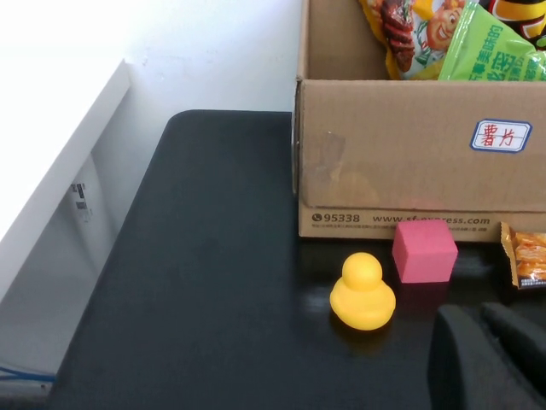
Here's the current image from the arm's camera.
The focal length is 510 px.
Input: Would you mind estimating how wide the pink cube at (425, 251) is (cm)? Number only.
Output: 5.0
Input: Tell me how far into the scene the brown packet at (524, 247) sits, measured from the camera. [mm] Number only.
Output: 401
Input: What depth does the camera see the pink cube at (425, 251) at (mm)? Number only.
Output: 388
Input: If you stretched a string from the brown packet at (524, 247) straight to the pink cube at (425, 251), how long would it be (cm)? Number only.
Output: 8.0
